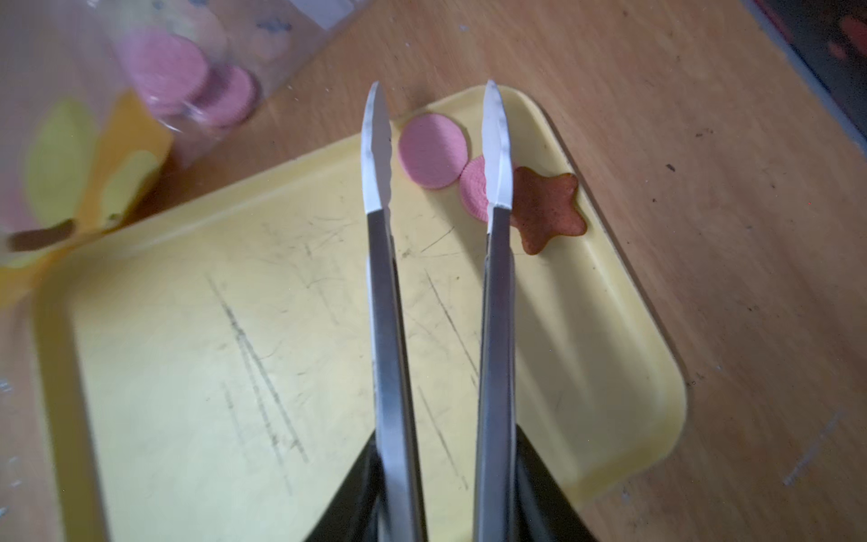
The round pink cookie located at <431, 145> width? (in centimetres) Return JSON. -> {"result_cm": 4.4}
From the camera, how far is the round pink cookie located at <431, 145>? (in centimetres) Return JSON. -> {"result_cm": 19.5}
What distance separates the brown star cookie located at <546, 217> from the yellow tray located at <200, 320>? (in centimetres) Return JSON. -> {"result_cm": 20.5}
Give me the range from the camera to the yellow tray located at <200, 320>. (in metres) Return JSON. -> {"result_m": 0.172}
